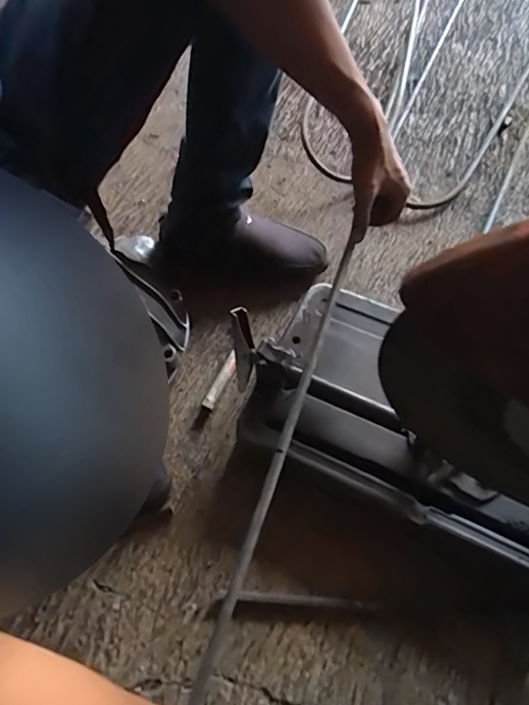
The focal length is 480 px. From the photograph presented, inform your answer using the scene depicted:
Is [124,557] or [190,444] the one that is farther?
[190,444]

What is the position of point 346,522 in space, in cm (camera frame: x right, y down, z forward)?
(11.7, 24.1, 67.3)

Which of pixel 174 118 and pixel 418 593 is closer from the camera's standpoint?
pixel 418 593

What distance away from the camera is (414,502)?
1.768 ft

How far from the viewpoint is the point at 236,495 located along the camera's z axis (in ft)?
1.942

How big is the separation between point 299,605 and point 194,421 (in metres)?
0.269

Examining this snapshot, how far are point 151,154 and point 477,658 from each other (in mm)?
944

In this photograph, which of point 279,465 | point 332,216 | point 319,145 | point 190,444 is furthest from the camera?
point 319,145

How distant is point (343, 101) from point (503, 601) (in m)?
0.600

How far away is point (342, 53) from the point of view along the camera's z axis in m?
0.468

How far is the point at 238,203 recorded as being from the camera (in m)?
0.667

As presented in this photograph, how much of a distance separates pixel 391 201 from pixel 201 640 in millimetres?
578

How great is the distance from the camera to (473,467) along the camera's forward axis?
1.371ft

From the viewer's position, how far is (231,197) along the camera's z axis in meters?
0.663

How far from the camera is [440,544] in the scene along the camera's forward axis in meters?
0.620

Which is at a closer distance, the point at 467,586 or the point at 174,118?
the point at 467,586

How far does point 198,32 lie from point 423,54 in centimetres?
68.6

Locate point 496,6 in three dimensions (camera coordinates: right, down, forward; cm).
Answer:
(53.1, -79.3, 108.9)

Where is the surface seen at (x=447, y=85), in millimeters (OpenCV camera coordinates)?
(374, -547, 970)

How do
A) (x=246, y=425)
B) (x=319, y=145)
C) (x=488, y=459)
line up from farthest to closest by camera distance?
(x=319, y=145) > (x=246, y=425) > (x=488, y=459)

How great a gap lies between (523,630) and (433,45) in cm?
110.8

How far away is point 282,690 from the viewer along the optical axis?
52.2 centimetres

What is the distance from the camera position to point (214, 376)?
70.3 cm
